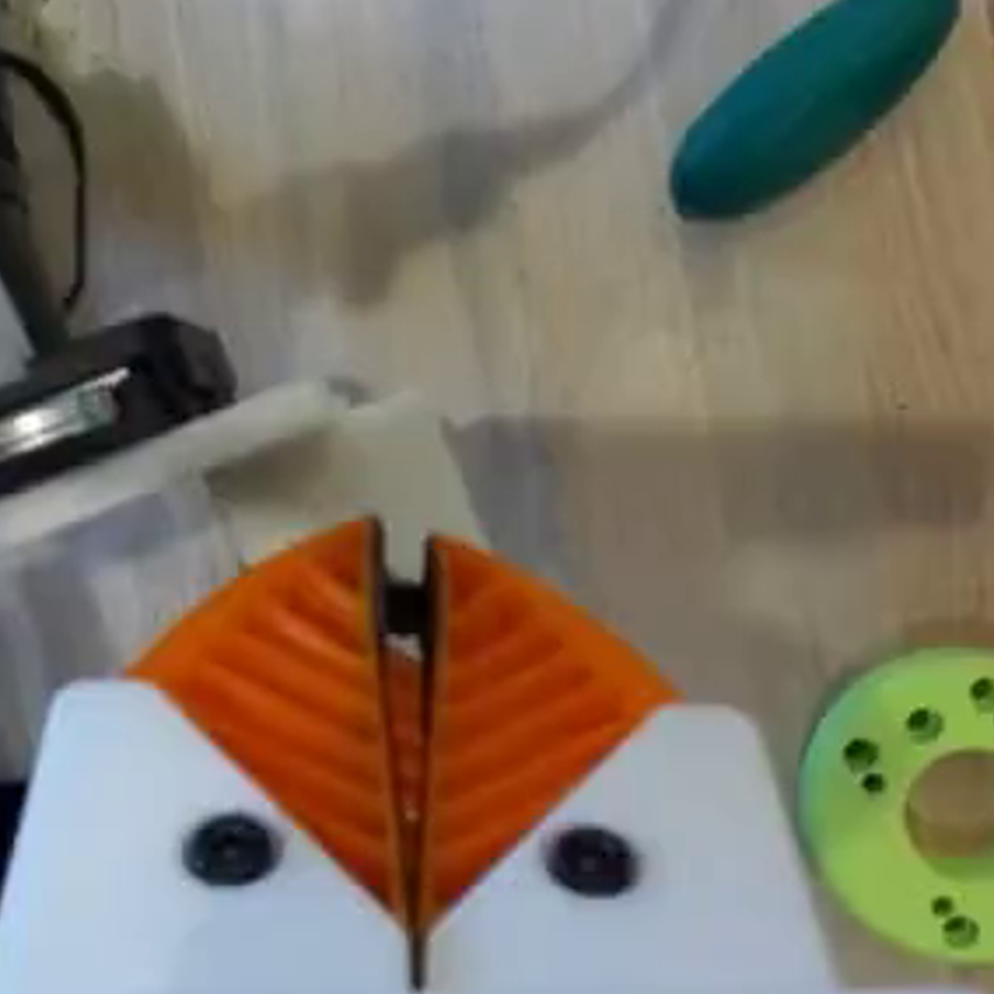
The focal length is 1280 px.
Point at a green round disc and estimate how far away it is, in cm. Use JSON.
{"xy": [974, 901], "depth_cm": 35.9}
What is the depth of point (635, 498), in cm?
38.1
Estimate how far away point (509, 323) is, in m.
0.382
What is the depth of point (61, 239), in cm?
39.9
